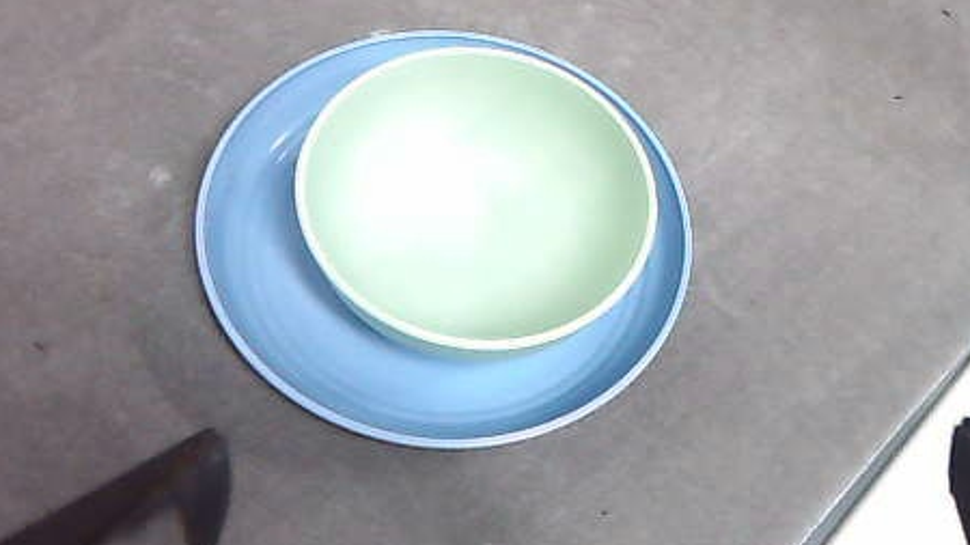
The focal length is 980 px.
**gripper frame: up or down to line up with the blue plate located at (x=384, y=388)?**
The gripper should go down.

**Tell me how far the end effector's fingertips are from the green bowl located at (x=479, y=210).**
My estimate: 316 mm.

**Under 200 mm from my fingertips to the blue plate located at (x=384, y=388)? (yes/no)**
no

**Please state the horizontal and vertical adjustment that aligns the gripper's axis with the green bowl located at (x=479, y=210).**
Go 52 mm to the left and 78 mm down.

